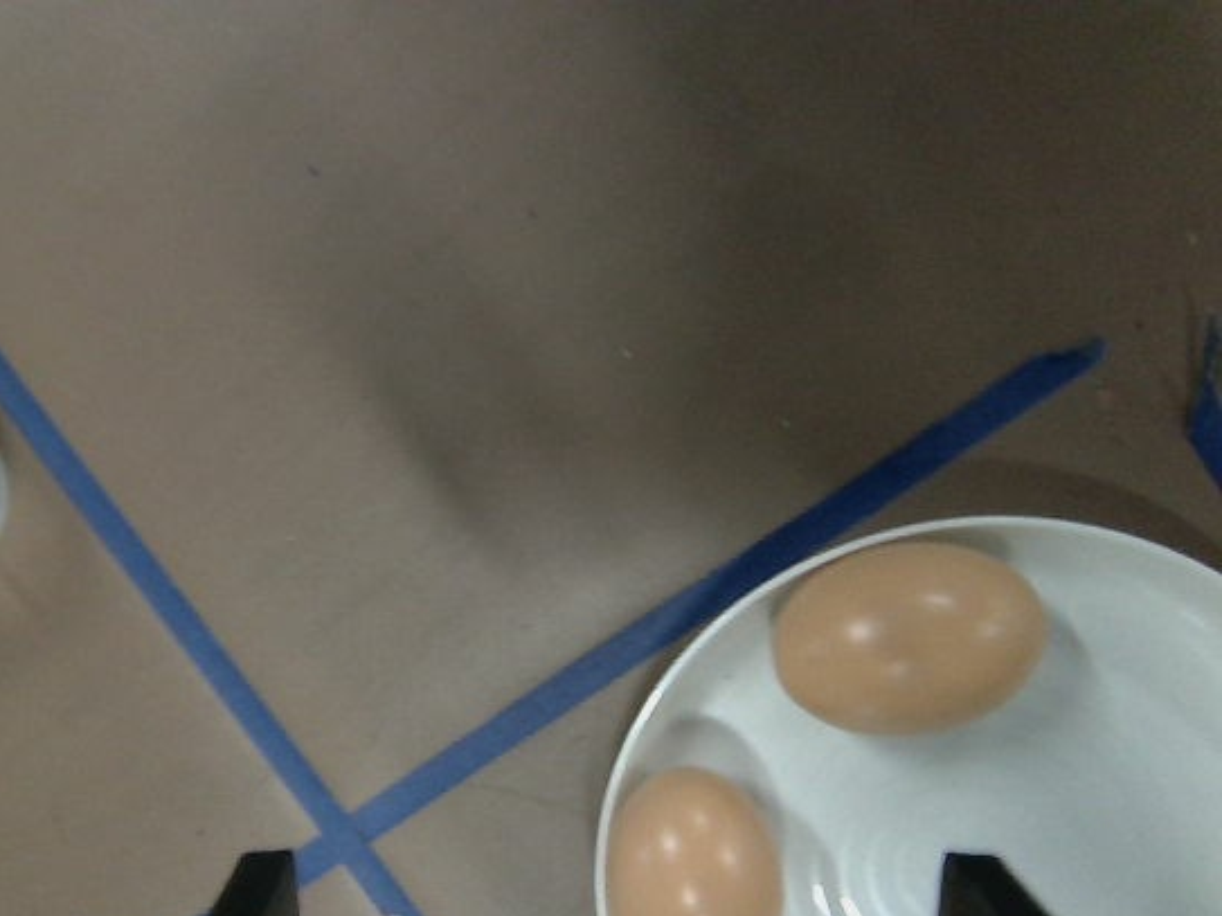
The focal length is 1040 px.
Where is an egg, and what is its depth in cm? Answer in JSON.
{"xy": [694, 872], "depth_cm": 27.1}
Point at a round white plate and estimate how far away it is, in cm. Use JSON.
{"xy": [1090, 782], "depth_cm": 27.8}
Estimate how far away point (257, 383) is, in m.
0.30
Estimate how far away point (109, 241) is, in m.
0.30
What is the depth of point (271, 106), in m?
0.29
